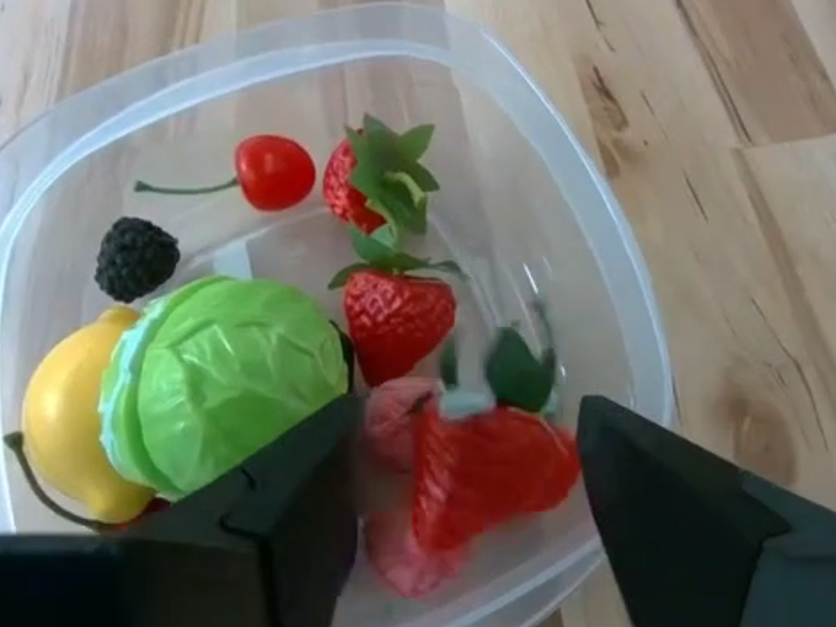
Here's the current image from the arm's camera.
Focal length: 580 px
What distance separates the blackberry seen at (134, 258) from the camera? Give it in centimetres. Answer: about 17.6 cm
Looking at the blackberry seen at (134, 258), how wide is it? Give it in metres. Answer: about 0.023 m
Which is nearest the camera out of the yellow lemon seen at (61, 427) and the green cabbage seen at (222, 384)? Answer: the green cabbage
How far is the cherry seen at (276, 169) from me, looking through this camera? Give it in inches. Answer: about 7.2 in
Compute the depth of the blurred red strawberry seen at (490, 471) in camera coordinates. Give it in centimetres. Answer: about 12.6 cm
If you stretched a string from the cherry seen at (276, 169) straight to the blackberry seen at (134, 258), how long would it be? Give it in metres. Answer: about 0.052 m
